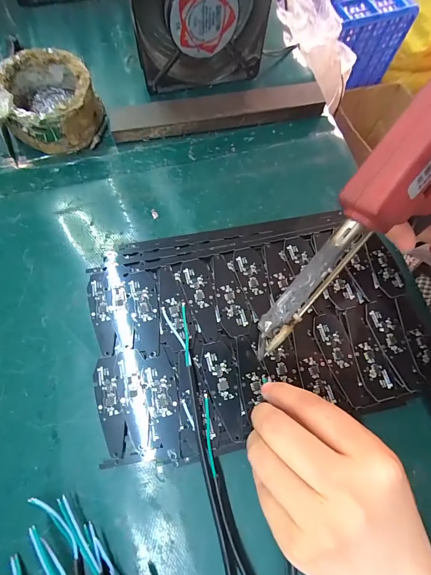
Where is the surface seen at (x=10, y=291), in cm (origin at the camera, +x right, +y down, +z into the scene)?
(-16.7, 0.4, 24.6)

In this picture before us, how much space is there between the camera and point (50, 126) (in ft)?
0.870

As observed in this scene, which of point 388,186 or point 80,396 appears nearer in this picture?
point 388,186

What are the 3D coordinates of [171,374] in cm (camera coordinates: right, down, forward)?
(-3.1, 6.2, 21.7)

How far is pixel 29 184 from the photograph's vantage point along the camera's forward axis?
0.912 feet

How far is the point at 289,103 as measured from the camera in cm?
30.7

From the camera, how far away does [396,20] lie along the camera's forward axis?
0.916 m

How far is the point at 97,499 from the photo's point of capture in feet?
0.653

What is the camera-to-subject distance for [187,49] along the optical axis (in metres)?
0.293

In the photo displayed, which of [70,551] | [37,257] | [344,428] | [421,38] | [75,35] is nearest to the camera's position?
[344,428]

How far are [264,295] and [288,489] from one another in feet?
0.437

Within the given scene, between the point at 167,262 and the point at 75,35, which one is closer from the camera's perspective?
the point at 167,262

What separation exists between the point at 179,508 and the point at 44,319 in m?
0.170

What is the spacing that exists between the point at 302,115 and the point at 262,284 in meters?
0.191

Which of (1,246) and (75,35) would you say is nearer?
(1,246)

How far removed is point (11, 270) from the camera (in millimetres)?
252

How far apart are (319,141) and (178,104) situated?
14.2 centimetres

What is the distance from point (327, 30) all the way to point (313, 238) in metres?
0.544

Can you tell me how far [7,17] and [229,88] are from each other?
0.267 metres

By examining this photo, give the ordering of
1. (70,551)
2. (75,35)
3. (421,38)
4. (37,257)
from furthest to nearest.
(421,38)
(75,35)
(37,257)
(70,551)

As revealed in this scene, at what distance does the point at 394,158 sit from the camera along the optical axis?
0.534ft

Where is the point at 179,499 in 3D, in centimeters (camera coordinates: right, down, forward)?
(-2.4, 14.2, 20.0)

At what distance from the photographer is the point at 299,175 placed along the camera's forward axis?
11.83 inches
